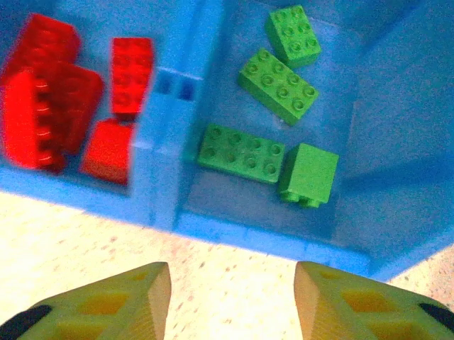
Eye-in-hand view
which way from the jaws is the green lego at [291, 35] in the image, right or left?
Right.
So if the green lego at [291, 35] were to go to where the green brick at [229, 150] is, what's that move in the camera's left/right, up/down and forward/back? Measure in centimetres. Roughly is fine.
Left by 5 cm, down by 10 cm and back by 2 cm.
